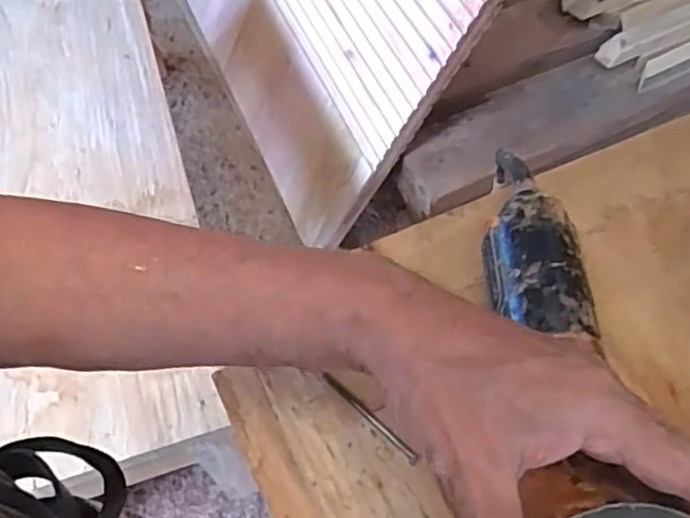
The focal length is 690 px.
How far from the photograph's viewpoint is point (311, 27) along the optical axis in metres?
1.423

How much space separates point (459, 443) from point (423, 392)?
0.078 ft

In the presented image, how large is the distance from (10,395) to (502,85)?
1.051 meters

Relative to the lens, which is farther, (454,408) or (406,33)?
(406,33)

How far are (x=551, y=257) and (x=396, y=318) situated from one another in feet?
0.414

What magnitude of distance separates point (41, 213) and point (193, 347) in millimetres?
99

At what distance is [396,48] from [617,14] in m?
0.469

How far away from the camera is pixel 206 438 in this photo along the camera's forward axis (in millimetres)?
967

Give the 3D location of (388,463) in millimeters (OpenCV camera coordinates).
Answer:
(24, 113, 378)

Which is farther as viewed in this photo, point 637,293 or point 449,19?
point 449,19

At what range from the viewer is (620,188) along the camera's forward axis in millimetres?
458

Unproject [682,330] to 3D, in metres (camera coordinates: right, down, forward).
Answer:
(0.200, 0.043, 0.406)

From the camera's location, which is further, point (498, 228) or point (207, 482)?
point (207, 482)

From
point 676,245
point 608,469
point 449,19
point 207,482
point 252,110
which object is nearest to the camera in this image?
point 608,469

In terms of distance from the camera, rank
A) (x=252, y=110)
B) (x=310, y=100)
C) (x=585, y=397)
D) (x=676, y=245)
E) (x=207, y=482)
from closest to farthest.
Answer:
(x=585, y=397) → (x=676, y=245) → (x=207, y=482) → (x=310, y=100) → (x=252, y=110)

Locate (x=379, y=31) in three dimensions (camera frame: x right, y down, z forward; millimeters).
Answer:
(62, -414, 1257)

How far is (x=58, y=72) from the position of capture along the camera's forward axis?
50.42 inches

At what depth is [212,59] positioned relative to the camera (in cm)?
177.7

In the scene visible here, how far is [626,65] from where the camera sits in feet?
4.371

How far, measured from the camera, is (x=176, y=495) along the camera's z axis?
4.253 ft

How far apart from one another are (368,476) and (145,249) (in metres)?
0.173

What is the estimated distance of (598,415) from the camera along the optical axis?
256mm

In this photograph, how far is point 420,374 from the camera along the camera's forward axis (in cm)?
27.3
